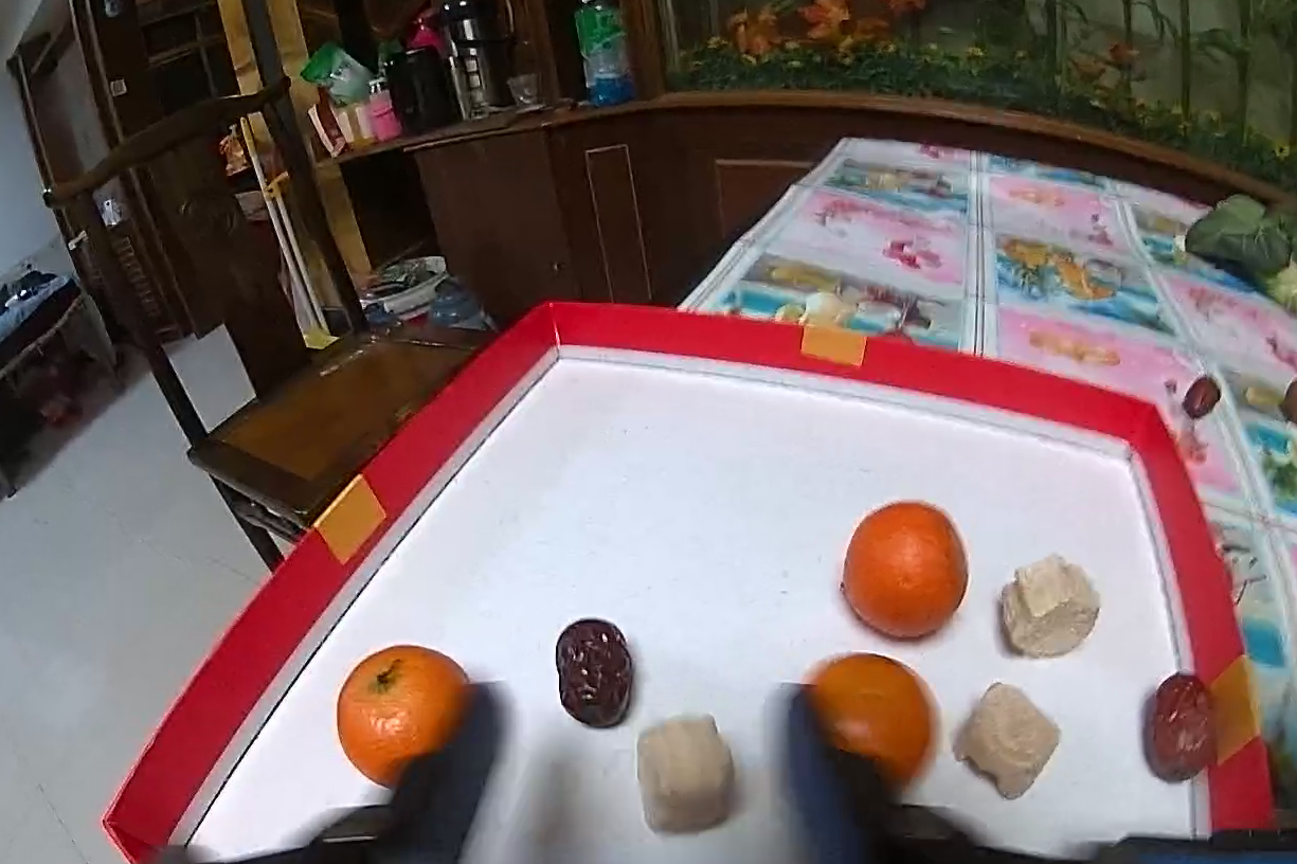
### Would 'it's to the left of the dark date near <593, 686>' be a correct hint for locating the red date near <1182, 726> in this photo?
No.

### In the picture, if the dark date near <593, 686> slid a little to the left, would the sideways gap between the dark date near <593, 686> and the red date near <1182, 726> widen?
Yes.

